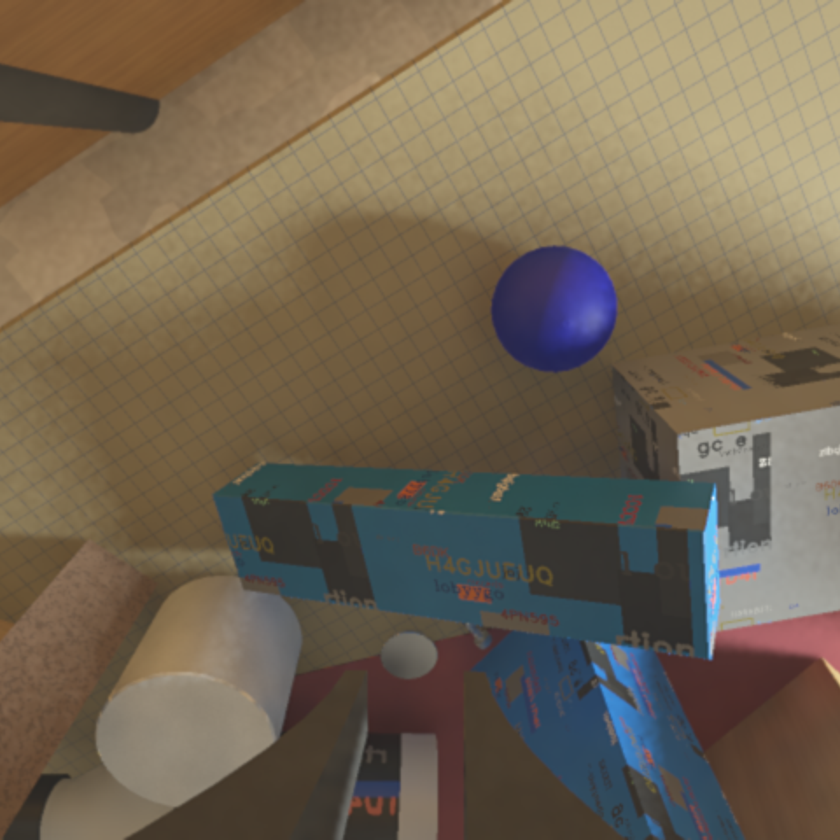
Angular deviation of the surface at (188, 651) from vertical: 0°
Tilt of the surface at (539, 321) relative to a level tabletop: 22°
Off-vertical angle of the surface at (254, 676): 0°
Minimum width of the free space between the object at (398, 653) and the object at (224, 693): 35 millimeters
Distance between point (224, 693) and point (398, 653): 87 millimeters
